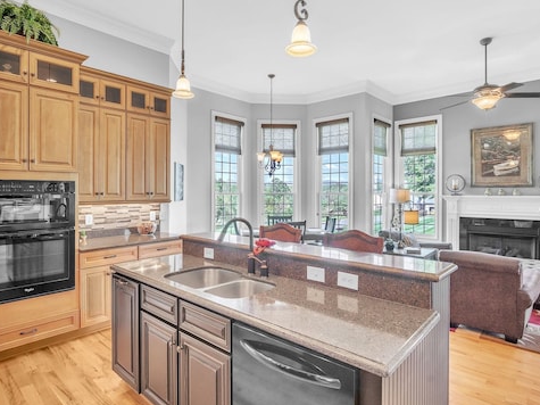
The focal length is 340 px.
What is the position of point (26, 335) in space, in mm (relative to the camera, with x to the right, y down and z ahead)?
(-2160, 1171, 3144)

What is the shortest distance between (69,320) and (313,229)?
4.41 metres

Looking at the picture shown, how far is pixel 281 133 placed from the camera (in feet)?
23.9

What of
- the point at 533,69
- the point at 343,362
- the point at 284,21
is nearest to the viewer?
the point at 343,362

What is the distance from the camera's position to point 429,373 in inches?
63.8

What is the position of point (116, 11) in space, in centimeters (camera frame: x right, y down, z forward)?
(-175, -218, 387)

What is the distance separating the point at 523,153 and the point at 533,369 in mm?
4365

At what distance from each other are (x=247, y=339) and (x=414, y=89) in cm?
669

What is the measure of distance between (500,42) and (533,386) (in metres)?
4.34

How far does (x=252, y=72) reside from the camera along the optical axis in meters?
5.90

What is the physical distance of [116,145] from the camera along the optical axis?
3.94 m

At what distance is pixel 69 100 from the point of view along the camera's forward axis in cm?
334

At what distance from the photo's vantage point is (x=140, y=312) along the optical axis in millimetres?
2323

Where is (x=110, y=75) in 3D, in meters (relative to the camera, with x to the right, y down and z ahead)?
(-1.80, -1.44, 3.86)

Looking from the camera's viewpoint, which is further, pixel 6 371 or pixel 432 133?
pixel 432 133

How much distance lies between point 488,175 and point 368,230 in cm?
238

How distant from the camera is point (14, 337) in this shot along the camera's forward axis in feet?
10.1

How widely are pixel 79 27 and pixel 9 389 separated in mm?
3590

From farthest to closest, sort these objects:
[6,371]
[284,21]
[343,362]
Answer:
[284,21], [6,371], [343,362]

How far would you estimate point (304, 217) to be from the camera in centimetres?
731

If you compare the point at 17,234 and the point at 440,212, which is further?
the point at 440,212

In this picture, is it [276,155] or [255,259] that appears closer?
[255,259]

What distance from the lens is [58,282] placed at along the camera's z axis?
10.8 ft
